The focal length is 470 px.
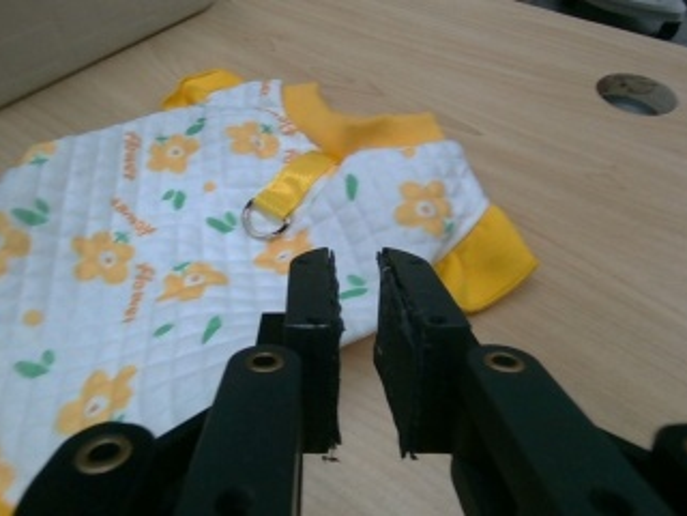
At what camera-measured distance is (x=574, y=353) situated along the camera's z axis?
200 millimetres

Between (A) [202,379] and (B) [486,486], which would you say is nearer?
(B) [486,486]

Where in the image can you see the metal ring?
(262,226)

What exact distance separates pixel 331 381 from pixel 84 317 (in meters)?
0.163

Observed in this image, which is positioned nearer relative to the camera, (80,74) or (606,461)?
(606,461)

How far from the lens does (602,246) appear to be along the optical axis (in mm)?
237

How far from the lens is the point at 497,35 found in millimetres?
371

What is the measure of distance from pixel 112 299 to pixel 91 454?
0.528 ft

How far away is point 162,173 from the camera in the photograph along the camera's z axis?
9.57 inches

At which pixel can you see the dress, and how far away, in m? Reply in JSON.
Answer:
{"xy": [106, 248], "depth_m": 0.214}

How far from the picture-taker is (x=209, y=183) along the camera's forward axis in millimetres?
237

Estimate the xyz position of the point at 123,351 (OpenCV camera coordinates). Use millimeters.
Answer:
(-88, 37, 182)

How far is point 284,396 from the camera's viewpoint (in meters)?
0.062

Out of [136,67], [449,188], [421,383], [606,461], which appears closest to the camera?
[606,461]

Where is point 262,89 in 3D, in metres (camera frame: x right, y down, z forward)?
(-0.050, -0.104, 0.286)

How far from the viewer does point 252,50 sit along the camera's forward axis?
352 millimetres

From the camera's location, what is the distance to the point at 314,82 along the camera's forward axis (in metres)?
0.325

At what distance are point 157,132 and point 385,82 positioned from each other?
159mm

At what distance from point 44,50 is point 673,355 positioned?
39.6cm
